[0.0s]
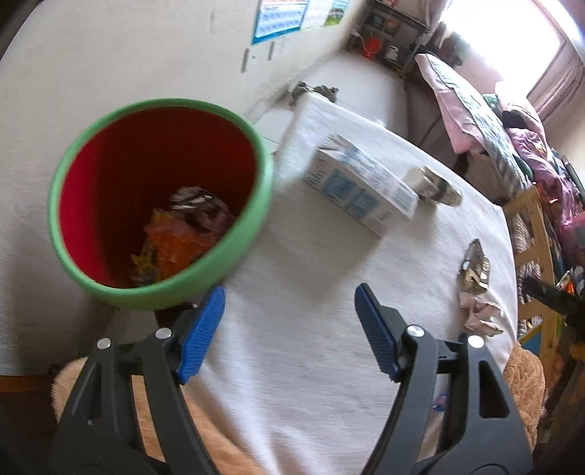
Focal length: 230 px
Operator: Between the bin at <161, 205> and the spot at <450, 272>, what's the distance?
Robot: approx. 0.448 m
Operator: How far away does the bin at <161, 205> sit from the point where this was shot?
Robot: approx. 0.324 m
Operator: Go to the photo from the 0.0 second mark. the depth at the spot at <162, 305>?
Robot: approx. 0.139 m
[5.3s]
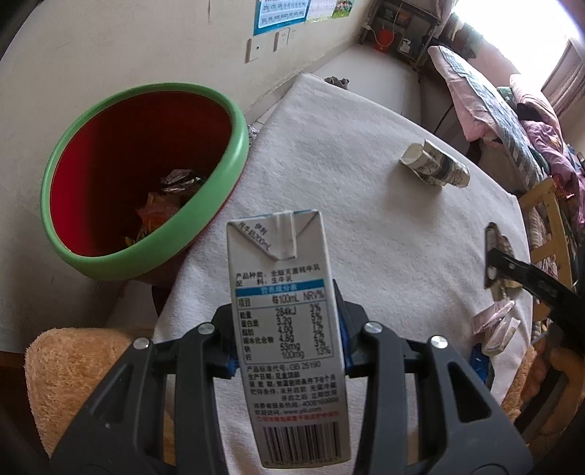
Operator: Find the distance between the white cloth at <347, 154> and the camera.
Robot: approx. 0.238 m
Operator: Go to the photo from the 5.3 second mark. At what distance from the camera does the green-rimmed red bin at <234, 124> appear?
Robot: approx. 0.182 m
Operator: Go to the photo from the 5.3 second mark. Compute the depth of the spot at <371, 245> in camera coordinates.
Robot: approx. 0.198 m
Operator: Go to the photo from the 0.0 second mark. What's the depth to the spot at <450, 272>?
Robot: approx. 0.245 m
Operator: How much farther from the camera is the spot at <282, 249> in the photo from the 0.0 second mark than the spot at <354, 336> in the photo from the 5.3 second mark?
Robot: 0.124 m
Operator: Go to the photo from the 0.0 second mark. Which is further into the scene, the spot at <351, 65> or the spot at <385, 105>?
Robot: the spot at <351, 65>
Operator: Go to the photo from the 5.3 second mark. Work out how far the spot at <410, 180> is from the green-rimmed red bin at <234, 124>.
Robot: approx. 0.210 m
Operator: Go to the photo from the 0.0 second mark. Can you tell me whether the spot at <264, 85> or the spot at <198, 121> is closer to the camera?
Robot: the spot at <198, 121>
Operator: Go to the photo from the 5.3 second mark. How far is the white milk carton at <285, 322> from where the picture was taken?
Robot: approx. 0.073 m
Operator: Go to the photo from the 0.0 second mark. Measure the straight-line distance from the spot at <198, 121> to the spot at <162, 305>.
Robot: approx. 0.220 m
